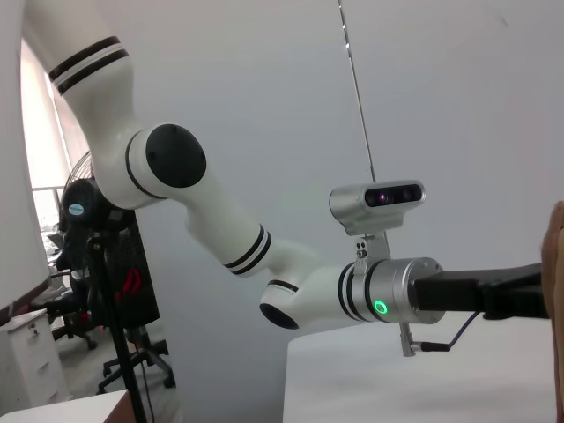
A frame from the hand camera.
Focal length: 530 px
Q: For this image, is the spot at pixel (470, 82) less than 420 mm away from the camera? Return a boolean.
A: false
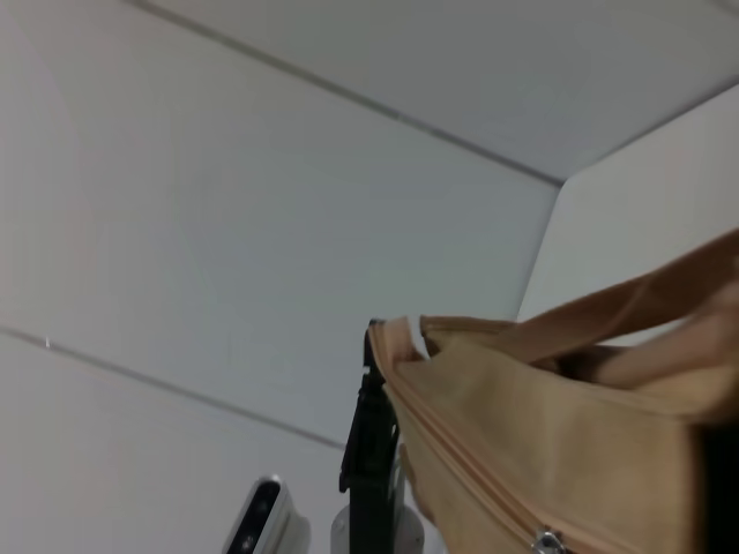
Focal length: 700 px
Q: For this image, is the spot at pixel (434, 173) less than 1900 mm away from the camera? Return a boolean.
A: true
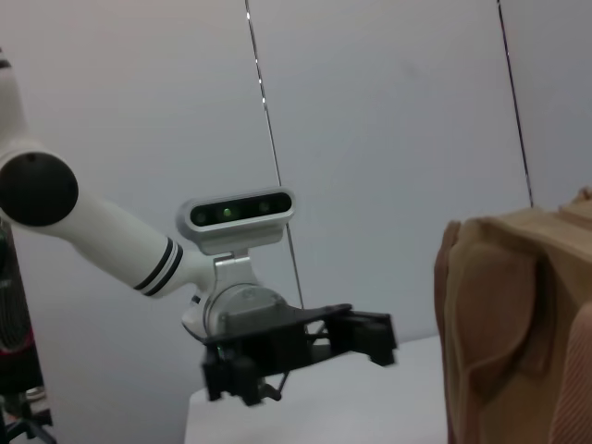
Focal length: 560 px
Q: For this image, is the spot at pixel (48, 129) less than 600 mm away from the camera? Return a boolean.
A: false
